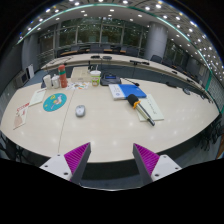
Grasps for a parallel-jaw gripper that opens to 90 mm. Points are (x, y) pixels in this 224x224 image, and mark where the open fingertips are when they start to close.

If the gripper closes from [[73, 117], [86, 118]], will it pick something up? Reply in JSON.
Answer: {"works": false, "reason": "slips"}

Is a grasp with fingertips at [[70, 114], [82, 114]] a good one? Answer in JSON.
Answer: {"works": false, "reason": "finger_hits_object"}

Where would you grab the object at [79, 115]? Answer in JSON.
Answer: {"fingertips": [[74, 112], [86, 111]]}

